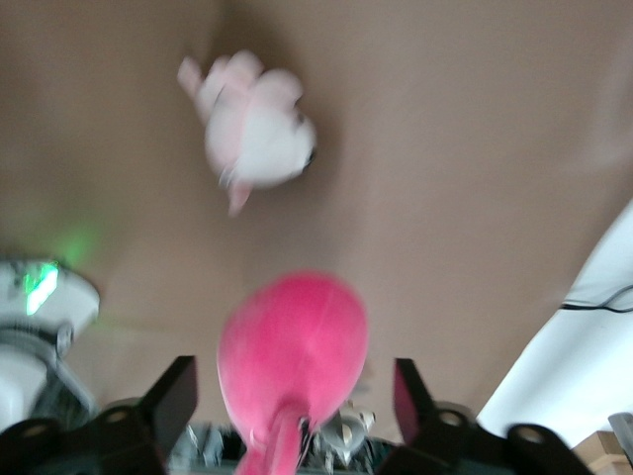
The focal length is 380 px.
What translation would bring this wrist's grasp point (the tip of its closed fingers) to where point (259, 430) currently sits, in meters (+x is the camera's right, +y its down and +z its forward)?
(-0.031, 0.067, 0.096)

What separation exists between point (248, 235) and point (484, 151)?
399 millimetres

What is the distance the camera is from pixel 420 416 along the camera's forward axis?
0.116 metres

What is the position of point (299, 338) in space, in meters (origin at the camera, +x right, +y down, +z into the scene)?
(-0.016, 0.076, 0.299)

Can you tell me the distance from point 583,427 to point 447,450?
1320 mm

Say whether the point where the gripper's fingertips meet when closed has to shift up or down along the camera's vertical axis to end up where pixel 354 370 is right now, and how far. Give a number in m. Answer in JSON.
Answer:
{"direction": "down", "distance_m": 0.047}

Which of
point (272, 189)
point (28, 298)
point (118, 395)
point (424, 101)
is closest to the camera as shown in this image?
point (424, 101)

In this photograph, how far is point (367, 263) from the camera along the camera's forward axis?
700 mm

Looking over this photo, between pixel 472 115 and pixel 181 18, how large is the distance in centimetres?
37.0

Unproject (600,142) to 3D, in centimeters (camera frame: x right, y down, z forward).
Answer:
(37.1, -13.2, 50.1)

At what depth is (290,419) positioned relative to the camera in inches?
9.92

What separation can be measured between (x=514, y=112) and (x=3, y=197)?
83.0 centimetres

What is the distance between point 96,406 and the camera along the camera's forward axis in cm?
131.3

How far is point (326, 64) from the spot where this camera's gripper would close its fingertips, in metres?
0.401

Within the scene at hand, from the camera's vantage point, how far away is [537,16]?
40.6 cm

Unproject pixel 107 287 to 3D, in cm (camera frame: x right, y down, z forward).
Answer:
(-46.2, 10.0, 82.9)

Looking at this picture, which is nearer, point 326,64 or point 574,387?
point 326,64

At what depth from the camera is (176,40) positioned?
451mm

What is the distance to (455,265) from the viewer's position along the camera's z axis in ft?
2.242

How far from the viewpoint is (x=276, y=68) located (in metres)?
0.462

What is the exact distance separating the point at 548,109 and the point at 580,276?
13.77 inches

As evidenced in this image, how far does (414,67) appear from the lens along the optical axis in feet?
1.487

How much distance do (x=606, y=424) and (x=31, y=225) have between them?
1487 millimetres

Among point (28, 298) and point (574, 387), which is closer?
point (28, 298)

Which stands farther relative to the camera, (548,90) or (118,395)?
(118,395)

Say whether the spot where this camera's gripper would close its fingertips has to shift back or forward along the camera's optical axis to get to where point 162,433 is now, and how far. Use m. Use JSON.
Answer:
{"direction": "back", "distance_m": 0.044}

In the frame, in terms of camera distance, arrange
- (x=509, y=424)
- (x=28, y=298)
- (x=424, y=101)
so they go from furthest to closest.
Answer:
(x=509, y=424), (x=28, y=298), (x=424, y=101)
